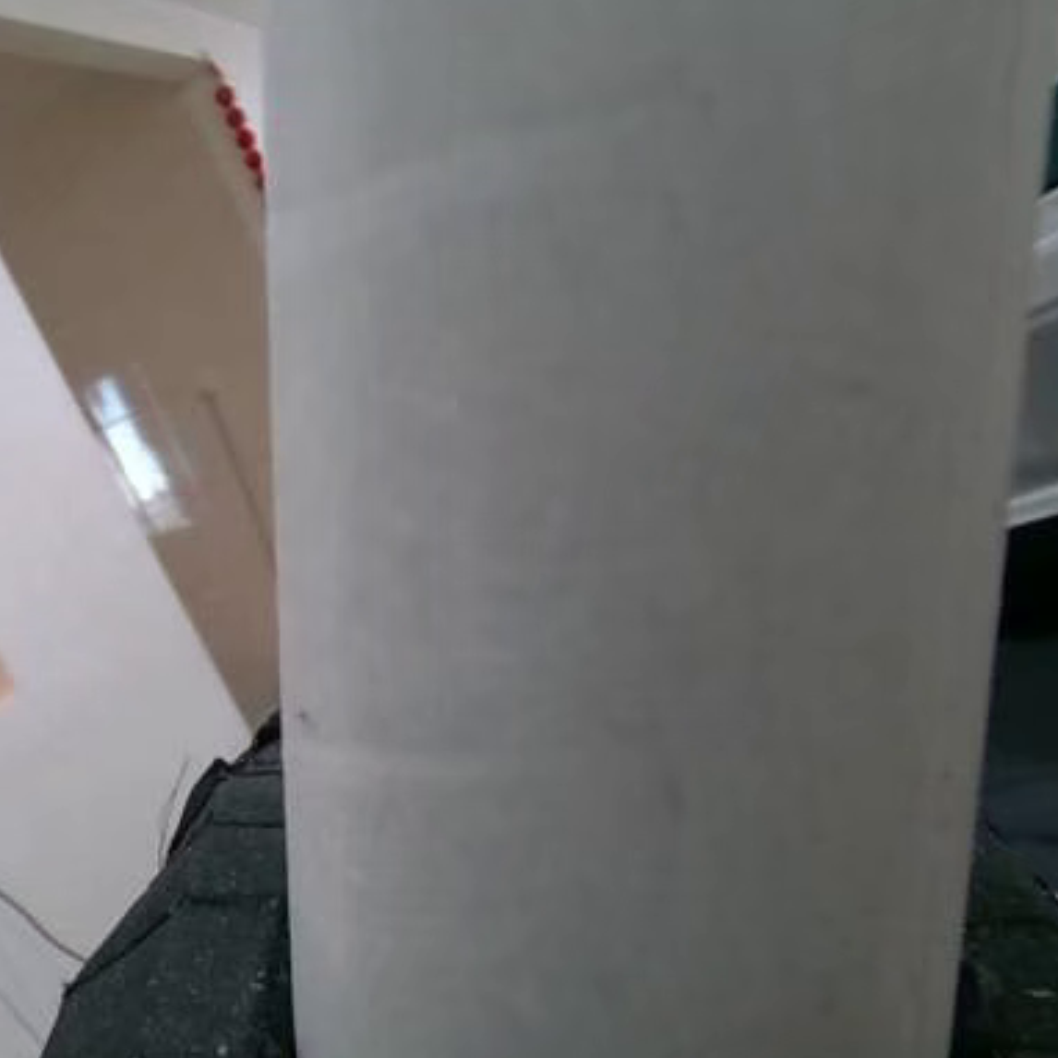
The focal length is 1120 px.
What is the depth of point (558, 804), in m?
0.05
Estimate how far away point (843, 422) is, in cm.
5.3
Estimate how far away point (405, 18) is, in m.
0.05
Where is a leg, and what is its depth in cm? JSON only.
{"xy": [652, 630], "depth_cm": 5.2}
